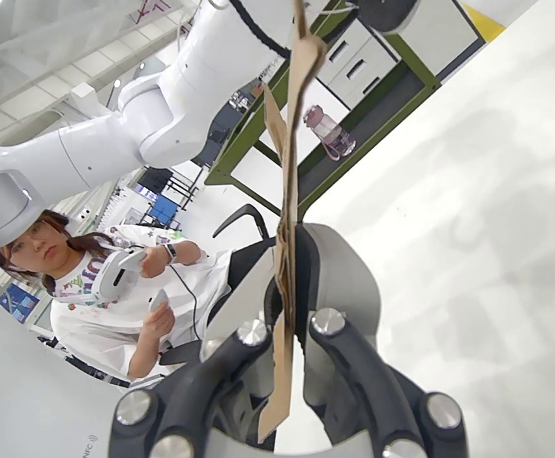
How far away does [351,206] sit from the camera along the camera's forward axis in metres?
0.546

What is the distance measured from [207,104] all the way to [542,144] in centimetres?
36.9

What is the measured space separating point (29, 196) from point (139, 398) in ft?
1.710

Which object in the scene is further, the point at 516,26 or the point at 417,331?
the point at 516,26

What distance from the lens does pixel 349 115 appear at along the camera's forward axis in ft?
3.656

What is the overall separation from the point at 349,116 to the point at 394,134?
630mm

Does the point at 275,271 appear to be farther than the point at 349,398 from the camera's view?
Yes

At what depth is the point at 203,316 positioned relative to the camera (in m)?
0.917

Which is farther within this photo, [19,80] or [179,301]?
[19,80]

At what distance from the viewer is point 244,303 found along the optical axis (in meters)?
0.100

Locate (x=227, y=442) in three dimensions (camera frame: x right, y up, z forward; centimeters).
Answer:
(-1.0, -4.3, 6.0)

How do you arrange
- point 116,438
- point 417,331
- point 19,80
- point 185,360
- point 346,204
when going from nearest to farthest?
1. point 116,438
2. point 417,331
3. point 346,204
4. point 185,360
5. point 19,80

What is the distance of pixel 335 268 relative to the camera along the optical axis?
3.80 inches

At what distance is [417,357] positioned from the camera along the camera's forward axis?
29.0 centimetres

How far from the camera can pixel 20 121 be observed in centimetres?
470.1

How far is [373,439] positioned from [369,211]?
452mm

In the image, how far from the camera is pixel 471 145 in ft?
1.184

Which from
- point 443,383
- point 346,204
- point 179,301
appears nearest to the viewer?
point 443,383

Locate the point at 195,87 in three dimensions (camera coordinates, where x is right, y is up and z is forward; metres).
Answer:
(-0.095, 0.163, 0.368)

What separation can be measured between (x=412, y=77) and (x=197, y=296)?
943 millimetres

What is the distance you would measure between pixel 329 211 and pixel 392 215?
18.5 centimetres

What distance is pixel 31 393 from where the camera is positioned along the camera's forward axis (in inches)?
14.40

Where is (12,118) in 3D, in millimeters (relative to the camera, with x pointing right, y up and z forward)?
(-3892, 1624, 4671)
